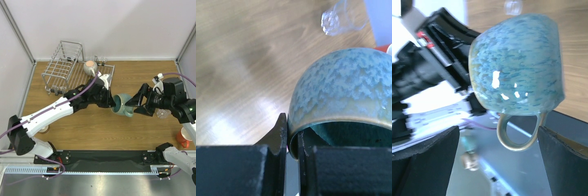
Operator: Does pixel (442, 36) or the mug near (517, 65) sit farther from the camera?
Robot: pixel (442, 36)
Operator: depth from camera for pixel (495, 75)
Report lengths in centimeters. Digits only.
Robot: 13.0
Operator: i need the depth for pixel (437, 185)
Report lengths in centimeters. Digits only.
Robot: 9.4
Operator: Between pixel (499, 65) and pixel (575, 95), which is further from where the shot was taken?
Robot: pixel (575, 95)
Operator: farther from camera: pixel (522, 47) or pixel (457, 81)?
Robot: pixel (457, 81)
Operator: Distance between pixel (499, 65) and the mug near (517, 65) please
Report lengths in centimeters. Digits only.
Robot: 1.5
